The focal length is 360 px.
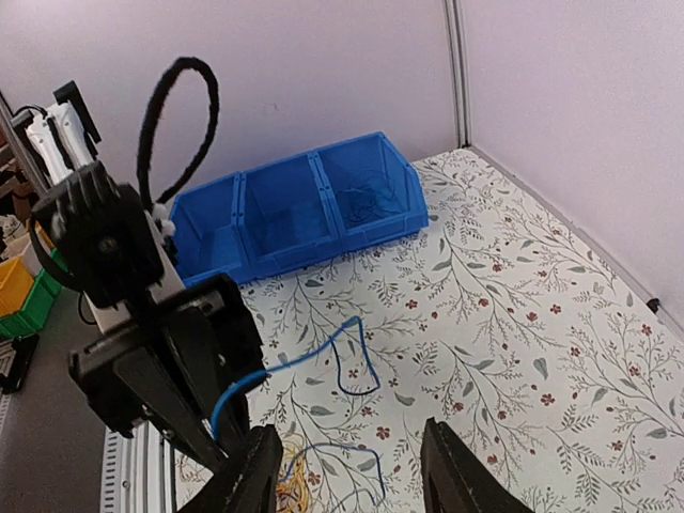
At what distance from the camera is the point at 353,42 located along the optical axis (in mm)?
688

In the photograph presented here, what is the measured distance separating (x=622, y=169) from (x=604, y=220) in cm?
10.6

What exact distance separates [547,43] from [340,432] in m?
0.661

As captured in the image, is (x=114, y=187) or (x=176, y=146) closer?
(x=114, y=187)

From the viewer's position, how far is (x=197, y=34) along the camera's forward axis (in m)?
0.593

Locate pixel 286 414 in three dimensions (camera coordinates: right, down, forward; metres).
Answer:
(-0.072, 0.202, 0.428)

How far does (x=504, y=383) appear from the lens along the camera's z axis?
39.5 cm

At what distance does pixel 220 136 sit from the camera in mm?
741

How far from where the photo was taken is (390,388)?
42.8 cm

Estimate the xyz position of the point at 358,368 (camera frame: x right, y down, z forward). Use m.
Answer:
(0.020, 0.149, 0.461)

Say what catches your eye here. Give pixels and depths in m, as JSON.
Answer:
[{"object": "blue bin", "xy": [298, 208], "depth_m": 0.775}]

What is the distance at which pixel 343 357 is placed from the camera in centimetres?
47.8

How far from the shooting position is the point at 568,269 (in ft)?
1.627

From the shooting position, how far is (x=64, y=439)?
43.0cm

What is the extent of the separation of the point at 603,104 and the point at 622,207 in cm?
16.3

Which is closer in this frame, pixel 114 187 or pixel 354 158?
pixel 114 187

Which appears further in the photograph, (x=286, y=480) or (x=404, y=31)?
(x=404, y=31)

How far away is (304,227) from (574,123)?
53.9 centimetres
